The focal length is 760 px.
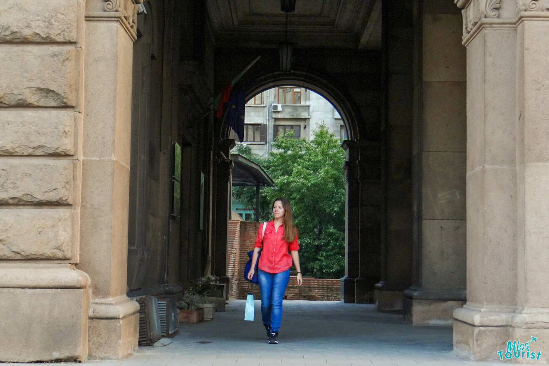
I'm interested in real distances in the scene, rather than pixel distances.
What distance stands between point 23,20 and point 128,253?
3.95 metres

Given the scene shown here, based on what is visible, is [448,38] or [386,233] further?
[386,233]

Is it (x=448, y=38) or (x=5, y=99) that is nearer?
(x=5, y=99)

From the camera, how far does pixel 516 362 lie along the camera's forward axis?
644 centimetres

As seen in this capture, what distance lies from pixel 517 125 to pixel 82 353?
435 centimetres

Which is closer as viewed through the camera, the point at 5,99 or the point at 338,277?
the point at 5,99

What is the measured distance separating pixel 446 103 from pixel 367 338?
3834 mm

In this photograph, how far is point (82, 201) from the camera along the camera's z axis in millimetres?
6828

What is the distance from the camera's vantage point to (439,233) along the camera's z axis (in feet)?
35.4

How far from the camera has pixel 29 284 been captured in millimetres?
6434

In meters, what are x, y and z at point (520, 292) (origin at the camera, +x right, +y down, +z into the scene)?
(2.17, 0.97, 6.69)

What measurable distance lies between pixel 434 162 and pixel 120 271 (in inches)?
216

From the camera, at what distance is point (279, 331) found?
392 inches

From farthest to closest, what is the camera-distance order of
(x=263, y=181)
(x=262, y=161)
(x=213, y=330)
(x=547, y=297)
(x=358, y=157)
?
1. (x=262, y=161)
2. (x=263, y=181)
3. (x=358, y=157)
4. (x=213, y=330)
5. (x=547, y=297)

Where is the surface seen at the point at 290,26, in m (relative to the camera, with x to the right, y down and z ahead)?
(0.43, -4.28, 20.72)

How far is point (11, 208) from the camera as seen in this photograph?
662cm

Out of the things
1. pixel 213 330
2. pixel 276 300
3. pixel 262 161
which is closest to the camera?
pixel 276 300

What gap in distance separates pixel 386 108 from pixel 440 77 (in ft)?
14.3

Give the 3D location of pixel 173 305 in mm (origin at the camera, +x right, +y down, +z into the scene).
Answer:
(-1212, 1477, 9094)

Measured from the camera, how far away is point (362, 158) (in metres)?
20.5

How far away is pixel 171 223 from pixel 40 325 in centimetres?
696

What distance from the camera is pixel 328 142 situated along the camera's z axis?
44094mm

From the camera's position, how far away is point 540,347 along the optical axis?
643cm
